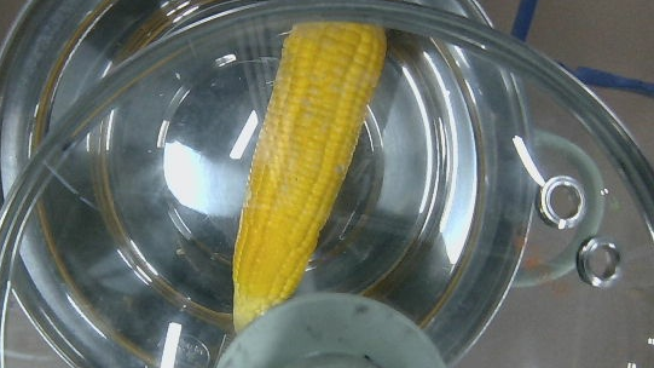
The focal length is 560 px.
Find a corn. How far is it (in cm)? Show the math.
Pixel: (305, 172)
Endpoints: (252, 163), (341, 187)
Span in the image = √((341 − 252)² + (187 − 163)²) = 92 px
Actual span ≈ 4.7 cm
Distance = focal length × actual span / span in the image = 560 × 4.7 / 92 = 28.6 cm
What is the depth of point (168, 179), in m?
0.286
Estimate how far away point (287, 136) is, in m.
0.274
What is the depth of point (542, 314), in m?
0.390
